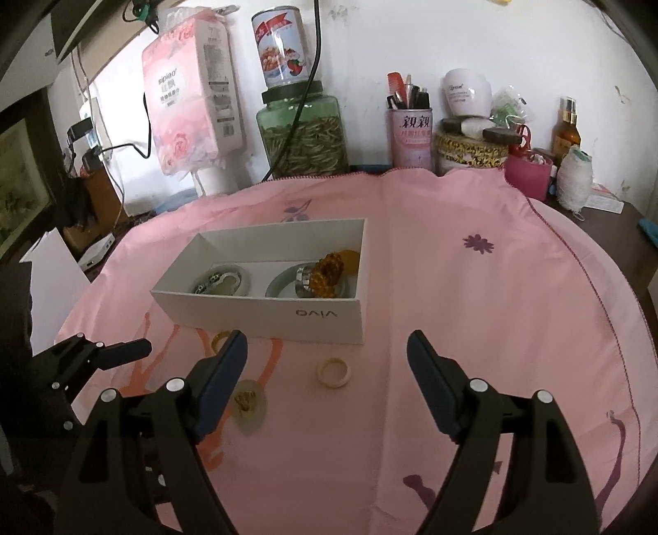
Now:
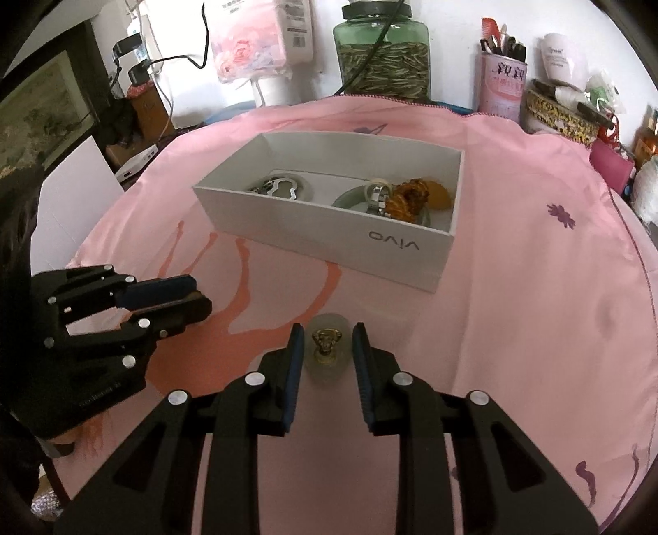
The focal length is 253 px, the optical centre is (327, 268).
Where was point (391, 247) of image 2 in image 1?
[315, 318]
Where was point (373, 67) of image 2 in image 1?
[292, 149]
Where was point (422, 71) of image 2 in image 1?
[336, 143]
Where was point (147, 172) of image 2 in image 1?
[109, 263]
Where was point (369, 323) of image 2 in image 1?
[306, 382]
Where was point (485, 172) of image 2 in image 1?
[401, 226]
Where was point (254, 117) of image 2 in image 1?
[197, 207]
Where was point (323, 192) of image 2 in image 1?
[259, 278]
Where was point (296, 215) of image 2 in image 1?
[237, 307]
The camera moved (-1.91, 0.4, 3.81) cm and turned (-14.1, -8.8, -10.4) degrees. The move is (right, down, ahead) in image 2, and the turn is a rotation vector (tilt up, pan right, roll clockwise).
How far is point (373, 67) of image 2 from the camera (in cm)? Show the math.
Match in image 1: (292, 149)
Lens distortion: too large to triangulate
Depth by eye: about 22.1 cm
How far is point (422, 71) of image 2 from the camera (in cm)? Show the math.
Match in image 1: (336, 143)
Lens distortion: too large to triangulate
Depth by eye: about 21.2 cm
